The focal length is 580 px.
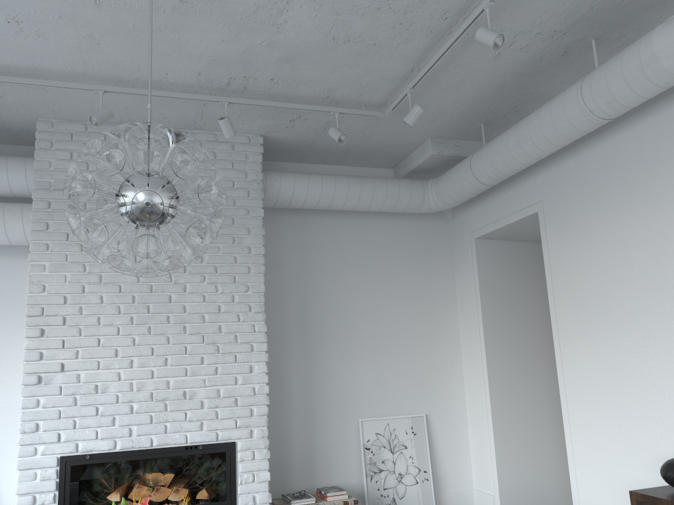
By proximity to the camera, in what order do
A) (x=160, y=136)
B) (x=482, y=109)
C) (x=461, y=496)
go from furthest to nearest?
(x=461, y=496) → (x=482, y=109) → (x=160, y=136)

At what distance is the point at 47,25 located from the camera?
316 centimetres

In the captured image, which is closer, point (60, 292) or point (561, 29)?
point (561, 29)

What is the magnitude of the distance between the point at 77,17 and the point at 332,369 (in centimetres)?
335

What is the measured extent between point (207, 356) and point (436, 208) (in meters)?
2.41

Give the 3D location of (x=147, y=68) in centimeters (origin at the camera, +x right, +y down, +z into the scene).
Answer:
(-119, -115, 365)

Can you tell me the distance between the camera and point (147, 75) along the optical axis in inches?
147

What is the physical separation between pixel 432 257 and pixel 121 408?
3.09 metres

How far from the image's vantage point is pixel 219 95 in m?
4.05

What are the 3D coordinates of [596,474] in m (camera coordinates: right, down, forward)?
(1.72, 1.48, 3.88)

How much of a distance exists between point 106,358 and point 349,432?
2160 mm

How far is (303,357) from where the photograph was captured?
5.09 meters

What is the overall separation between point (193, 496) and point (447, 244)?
127 inches

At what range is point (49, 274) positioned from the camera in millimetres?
4072

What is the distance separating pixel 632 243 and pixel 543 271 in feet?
6.41

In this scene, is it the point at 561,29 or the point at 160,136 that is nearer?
the point at 160,136

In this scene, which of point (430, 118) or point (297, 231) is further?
point (297, 231)

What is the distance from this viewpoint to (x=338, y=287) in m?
5.32

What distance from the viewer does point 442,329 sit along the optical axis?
219 inches

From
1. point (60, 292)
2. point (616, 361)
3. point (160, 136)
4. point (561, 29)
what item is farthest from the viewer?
point (60, 292)

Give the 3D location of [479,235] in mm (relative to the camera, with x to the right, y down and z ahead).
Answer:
(1296, -153, 5307)

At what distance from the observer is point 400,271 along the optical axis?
5538 mm

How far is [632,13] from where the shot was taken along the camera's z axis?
3.32 metres
